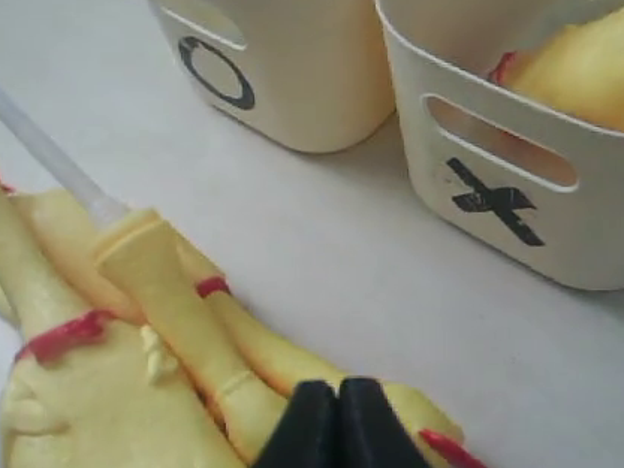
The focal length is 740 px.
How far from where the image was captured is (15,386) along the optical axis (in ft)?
1.032

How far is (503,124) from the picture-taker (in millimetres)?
303

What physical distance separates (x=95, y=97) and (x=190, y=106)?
73mm

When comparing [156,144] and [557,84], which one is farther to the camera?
[156,144]

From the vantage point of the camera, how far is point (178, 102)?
0.515 m

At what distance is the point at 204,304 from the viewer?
344 mm

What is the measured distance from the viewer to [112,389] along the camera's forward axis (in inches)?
12.48

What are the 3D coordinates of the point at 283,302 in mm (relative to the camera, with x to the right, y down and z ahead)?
(-16, 39, 416)

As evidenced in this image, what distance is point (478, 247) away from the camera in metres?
0.414

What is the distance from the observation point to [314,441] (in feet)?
0.308

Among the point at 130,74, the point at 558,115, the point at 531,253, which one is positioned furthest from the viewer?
the point at 130,74

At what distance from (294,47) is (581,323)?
20.7 cm

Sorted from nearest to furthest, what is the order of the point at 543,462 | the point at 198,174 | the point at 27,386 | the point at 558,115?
the point at 558,115
the point at 27,386
the point at 543,462
the point at 198,174

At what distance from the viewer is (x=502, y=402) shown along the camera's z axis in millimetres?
366

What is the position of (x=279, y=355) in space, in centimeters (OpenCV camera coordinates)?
(-1.6, 5.8, 35.3)

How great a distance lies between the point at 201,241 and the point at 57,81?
0.191m

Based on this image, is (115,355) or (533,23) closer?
(115,355)

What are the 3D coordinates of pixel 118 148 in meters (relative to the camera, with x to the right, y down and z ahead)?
(-0.129, -0.057, 0.499)

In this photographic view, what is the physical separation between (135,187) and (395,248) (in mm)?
175

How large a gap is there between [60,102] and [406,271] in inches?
11.17

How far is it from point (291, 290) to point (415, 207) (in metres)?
0.090

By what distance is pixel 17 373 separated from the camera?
12.60 inches
